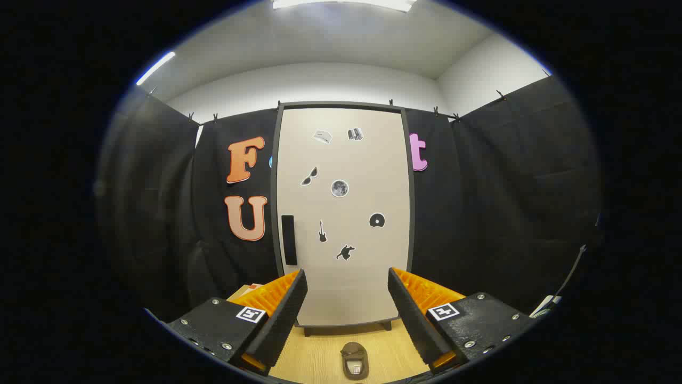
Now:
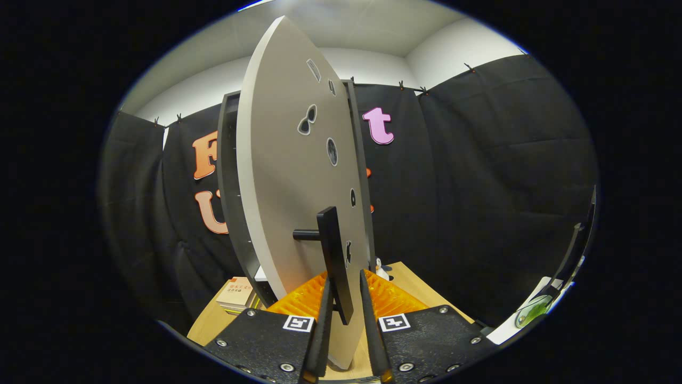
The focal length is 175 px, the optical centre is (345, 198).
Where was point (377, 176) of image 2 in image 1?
hidden
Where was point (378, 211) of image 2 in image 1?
hidden
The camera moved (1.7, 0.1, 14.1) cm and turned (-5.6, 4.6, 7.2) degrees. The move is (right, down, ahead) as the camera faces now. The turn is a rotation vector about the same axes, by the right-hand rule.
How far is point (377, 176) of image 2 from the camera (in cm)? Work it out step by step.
In image 1: hidden, so can't triangulate
Estimated depth: about 89.7 cm
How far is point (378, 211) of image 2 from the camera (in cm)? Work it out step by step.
In image 1: hidden, so can't triangulate
Estimated depth: about 91.6 cm
